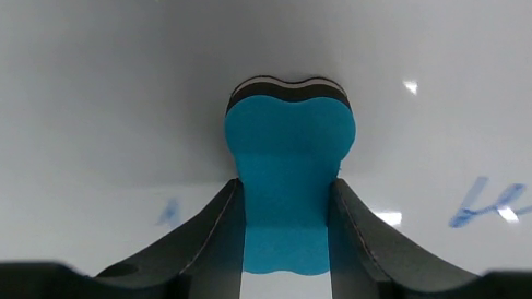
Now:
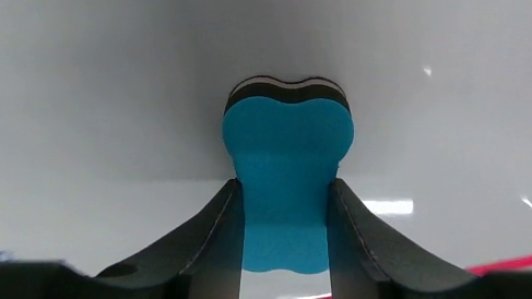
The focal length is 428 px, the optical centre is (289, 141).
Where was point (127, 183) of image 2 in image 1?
hidden
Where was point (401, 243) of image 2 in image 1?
on the gripper
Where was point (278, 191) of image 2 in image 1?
moved
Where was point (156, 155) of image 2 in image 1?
hidden
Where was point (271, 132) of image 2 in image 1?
moved
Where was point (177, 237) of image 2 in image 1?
on the gripper
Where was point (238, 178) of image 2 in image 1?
on the gripper
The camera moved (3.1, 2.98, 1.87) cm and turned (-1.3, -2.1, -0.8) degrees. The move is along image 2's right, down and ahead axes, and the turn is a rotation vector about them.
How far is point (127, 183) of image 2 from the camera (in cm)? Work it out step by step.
In image 1: hidden, so can't triangulate
Estimated depth: about 16.1 cm
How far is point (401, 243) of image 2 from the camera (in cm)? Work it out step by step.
In image 1: it moves with the camera, so can't triangulate
Estimated depth: about 9.0 cm
